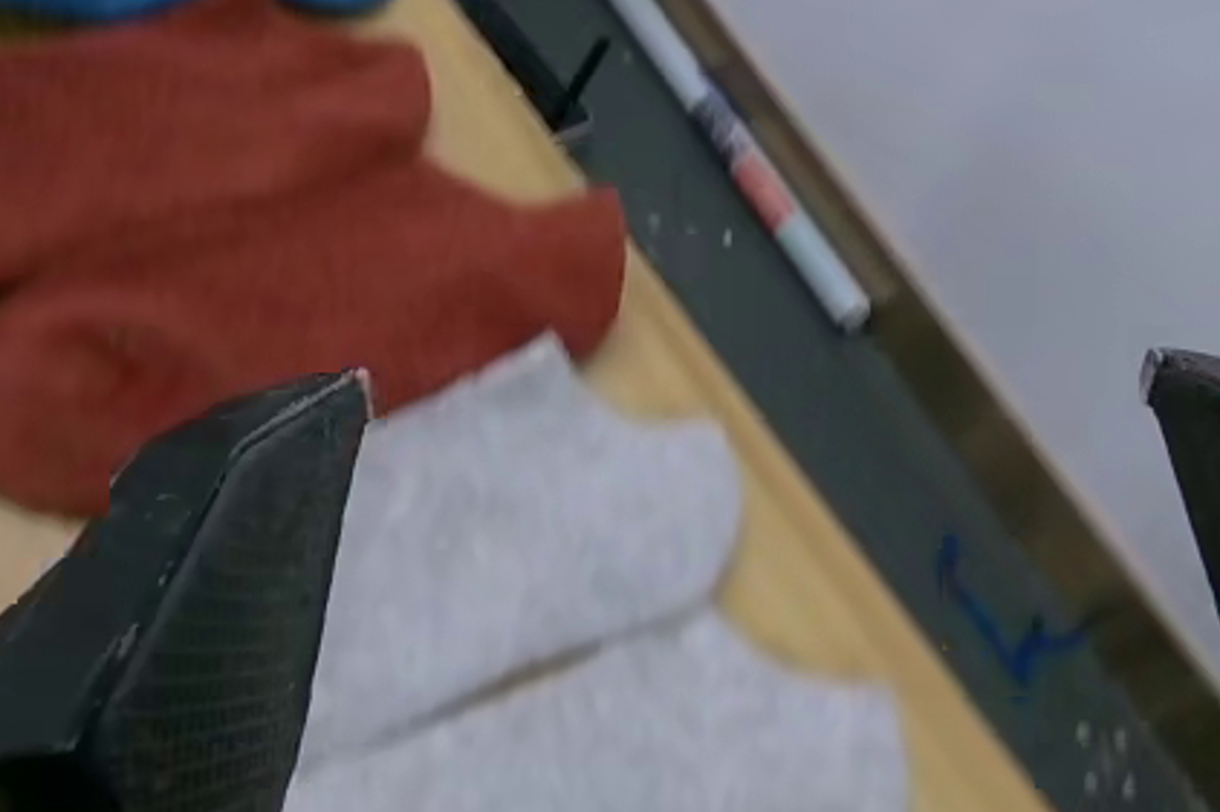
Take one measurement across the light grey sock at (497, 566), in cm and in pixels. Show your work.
True span ≈ 7.4 cm
Opposite edges: (426, 401), (538, 661)
Span in pixels = √((538 - 426)² + (661 - 401)²) = 283 px
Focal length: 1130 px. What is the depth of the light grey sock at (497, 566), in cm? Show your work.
Distance = focal length × true span / span in pixels = 1130 × 7.4 / 283 = 29.5 cm
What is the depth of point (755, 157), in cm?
128.3
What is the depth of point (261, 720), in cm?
7.7
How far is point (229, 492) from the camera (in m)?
0.07
